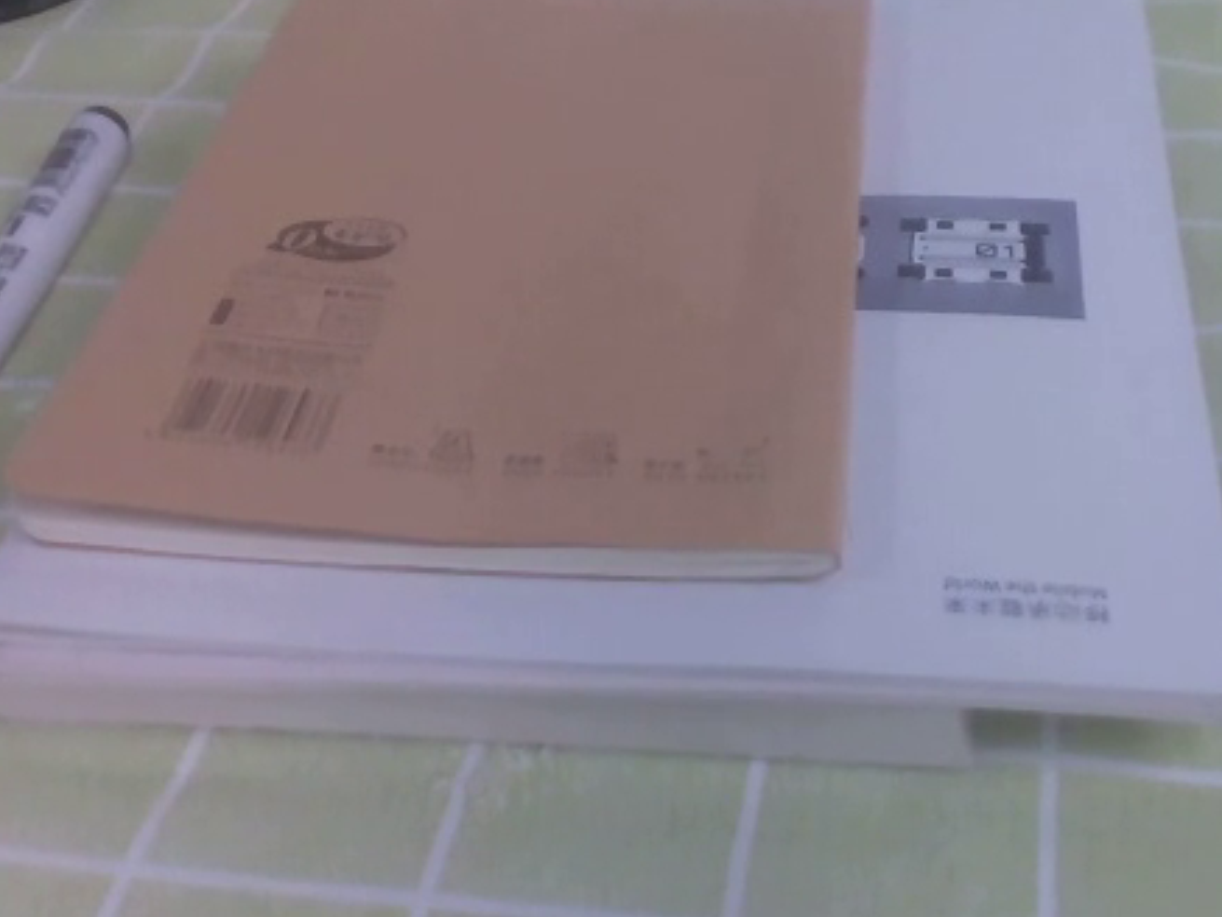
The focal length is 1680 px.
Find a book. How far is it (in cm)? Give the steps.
Position in the image: (493, 286)
Edges: (145, 248), (851, 287)
Size in the image = √((851 - 145)² + (287 - 248)²) = 707 px
Actual size ≈ 14.0 cm
Distance from the camera = focal length · actual size / size in the image = 1680 · 14.0 / 707 = 33.3 cm
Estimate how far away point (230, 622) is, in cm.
27.8
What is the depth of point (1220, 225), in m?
0.39
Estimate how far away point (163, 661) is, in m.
0.28
